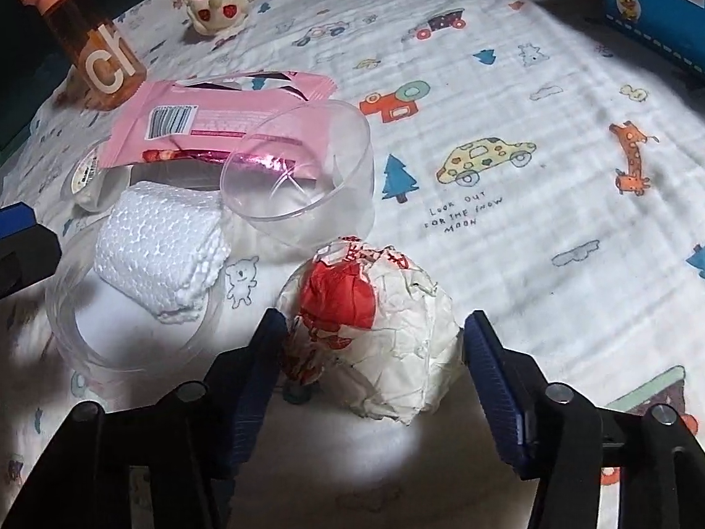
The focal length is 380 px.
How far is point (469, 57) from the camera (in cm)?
23.1
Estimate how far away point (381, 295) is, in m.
0.10
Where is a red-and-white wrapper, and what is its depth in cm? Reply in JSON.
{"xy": [373, 328], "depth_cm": 9.9}
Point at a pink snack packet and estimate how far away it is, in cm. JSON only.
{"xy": [198, 118], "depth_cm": 18.4}
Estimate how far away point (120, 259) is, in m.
0.14
